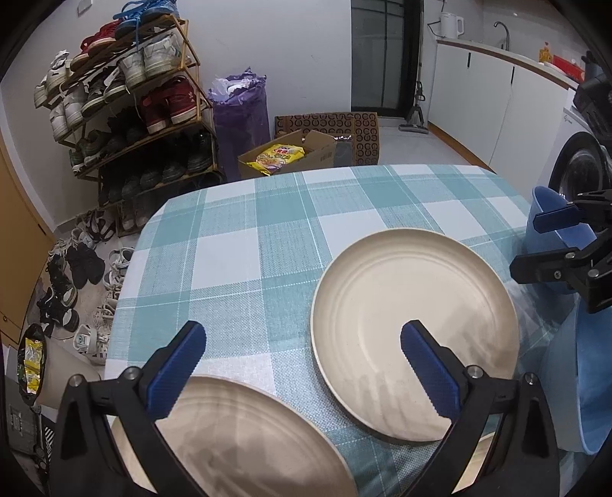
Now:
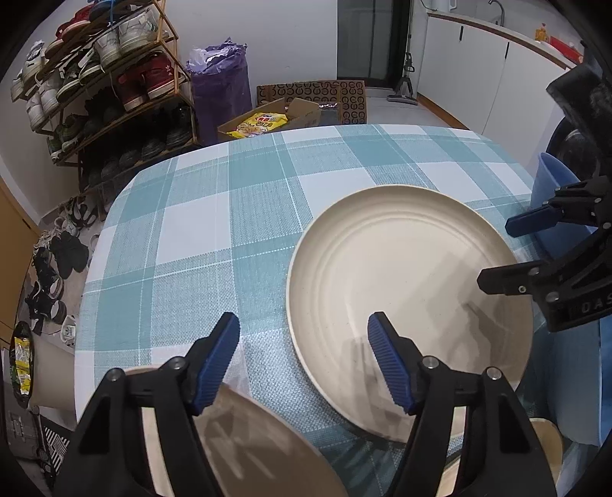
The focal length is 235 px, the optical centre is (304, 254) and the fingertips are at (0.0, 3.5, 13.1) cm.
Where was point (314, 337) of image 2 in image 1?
[332, 355]
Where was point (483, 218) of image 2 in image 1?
[479, 257]
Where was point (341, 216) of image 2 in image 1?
[357, 254]
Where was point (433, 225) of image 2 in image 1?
[434, 263]
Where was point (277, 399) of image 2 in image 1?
[298, 404]
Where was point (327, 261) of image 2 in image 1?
[344, 293]
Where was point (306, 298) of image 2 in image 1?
[326, 323]
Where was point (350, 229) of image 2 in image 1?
[365, 265]
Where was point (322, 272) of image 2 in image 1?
[339, 302]
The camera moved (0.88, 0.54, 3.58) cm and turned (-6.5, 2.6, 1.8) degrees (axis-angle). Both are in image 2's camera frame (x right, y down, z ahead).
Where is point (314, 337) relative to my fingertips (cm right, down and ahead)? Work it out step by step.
Same point in image 1: (332, 355)
Lens distortion: too large to triangulate
Depth by eye ~ 13.5 cm
Right of the camera ~ 0.6 cm
Down from the camera ~ 5.0 cm
From the fingertips = (right, down, depth) - fingertips = (0.6, 5.0, 13.5) - (0.0, 3.5, 13.1) = (0.6, 1.5, 0.4) cm
Is that point where the fingertips would close? maybe
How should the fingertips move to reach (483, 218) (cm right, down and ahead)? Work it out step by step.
Same point in image 1: (479, 257)
Lens distortion: too large to triangulate
Depth by eye ~ 16.6 cm
Right of the camera ~ 16.2 cm
Down from the camera ~ -3.2 cm
From the fingertips = (right, down, depth) - fingertips = (16.2, -3.2, 16.6) - (0.0, 3.5, 13.1) = (16.2, -6.7, 3.5) cm
Is that point where the fingertips would close? no
